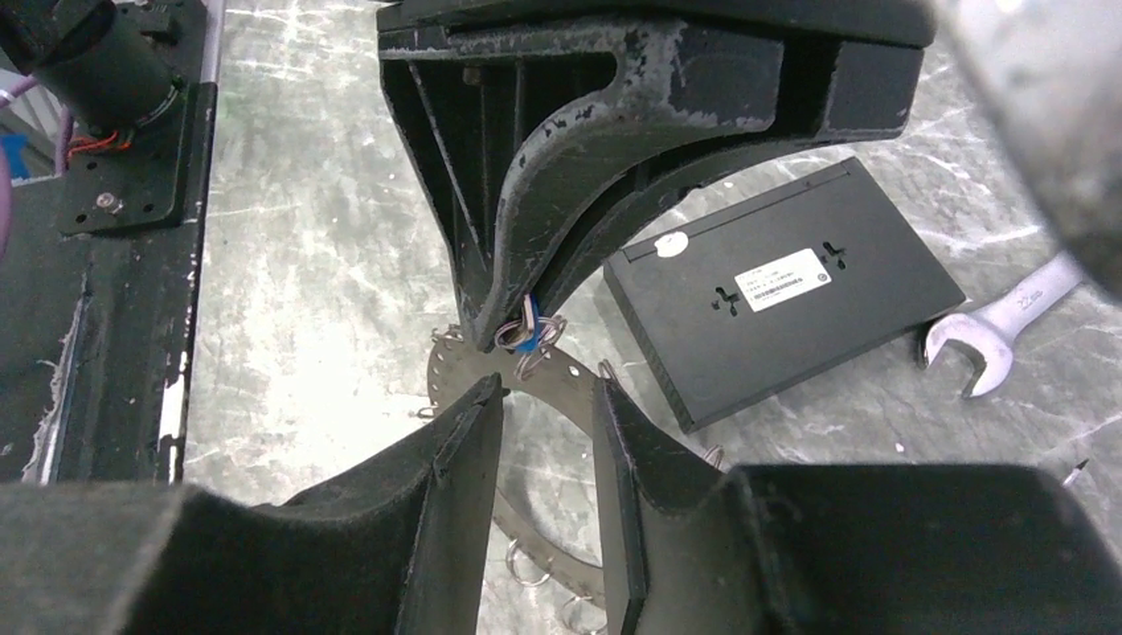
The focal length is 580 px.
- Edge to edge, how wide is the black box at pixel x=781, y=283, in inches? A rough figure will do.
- 4 in.
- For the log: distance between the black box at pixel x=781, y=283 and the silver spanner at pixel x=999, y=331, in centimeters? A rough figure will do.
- 12 cm.
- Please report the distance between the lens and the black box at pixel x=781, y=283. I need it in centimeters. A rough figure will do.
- 30 cm.
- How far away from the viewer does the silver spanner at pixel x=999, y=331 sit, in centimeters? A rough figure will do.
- 30 cm.
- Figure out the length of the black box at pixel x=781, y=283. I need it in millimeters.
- 159 mm.
